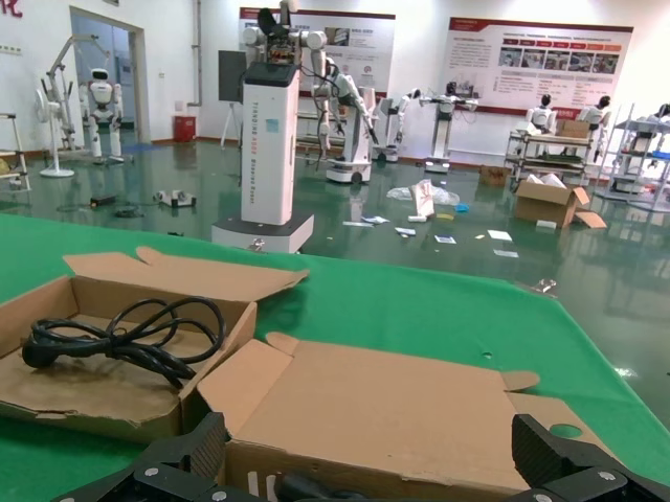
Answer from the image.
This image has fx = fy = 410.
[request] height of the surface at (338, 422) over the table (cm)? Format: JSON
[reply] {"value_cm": 4.2}
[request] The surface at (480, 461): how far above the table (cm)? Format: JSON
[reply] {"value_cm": 4.3}
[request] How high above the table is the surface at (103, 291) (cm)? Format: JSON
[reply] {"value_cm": 3.6}
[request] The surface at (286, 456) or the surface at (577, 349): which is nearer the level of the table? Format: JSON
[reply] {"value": "surface at (577, 349)"}
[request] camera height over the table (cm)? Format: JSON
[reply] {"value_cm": 28.2}
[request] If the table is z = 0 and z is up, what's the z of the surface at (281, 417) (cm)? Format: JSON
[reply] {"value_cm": 4.5}
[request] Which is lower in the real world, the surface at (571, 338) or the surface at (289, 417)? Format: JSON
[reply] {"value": "surface at (571, 338)"}
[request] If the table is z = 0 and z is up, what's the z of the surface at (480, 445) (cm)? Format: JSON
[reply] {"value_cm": 3.8}
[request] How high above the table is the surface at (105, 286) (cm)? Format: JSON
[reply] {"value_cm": 4.3}
